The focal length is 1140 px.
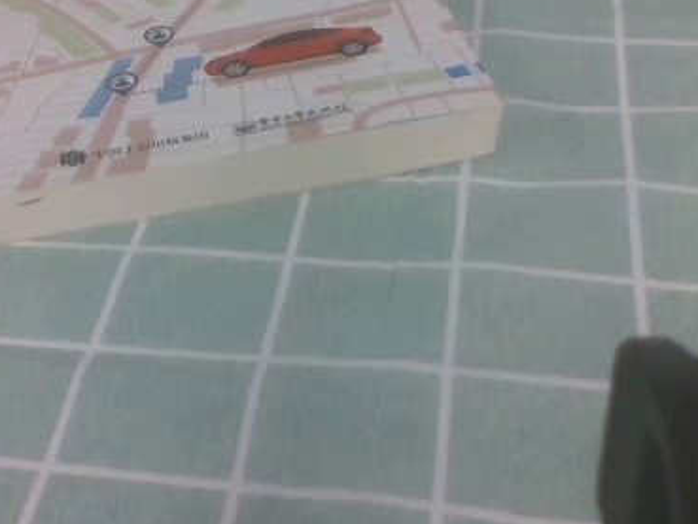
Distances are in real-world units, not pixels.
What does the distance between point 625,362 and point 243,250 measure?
0.221 meters

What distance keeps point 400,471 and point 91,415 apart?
7.9cm

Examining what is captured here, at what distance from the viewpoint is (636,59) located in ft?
1.286

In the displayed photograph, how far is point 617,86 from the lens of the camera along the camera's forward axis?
38.1cm

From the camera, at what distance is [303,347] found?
30.1cm

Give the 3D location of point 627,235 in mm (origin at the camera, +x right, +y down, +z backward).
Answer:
(77, -8, -329)

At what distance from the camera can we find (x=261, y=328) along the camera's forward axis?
12.08 inches

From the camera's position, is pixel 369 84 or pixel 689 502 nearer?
pixel 689 502

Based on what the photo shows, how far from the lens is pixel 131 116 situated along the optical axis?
0.354 m

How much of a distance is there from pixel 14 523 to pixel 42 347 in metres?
0.055

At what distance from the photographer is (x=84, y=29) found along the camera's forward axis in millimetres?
395

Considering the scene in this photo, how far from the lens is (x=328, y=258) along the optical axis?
326 mm

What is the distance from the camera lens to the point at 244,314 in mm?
311

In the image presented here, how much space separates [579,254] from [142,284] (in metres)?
0.122

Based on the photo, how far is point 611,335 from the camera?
0.989 ft

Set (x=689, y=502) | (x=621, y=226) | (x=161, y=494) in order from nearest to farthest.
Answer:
(x=689, y=502), (x=161, y=494), (x=621, y=226)

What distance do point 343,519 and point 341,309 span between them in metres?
0.066

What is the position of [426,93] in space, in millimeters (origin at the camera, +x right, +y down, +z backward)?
(24, -52, -353)

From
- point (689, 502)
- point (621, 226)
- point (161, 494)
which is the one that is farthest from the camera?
point (621, 226)

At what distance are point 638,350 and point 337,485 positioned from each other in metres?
0.165

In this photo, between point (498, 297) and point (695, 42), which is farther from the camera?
point (695, 42)

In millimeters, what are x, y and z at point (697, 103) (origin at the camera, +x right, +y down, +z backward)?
(109, -50, -373)
